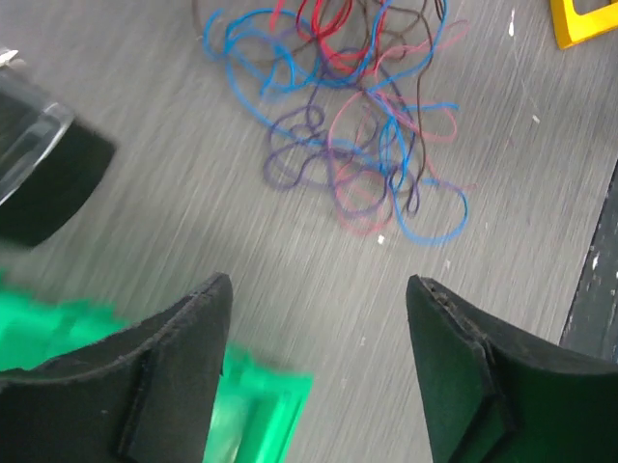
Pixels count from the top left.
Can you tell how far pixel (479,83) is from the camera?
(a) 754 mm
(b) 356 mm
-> b
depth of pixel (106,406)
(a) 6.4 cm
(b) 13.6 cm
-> a
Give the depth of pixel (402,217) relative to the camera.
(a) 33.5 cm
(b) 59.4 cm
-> a
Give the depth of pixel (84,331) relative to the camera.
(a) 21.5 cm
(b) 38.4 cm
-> a
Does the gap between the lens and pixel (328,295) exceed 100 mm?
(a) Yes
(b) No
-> a
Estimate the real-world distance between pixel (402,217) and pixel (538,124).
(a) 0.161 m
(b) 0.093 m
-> a
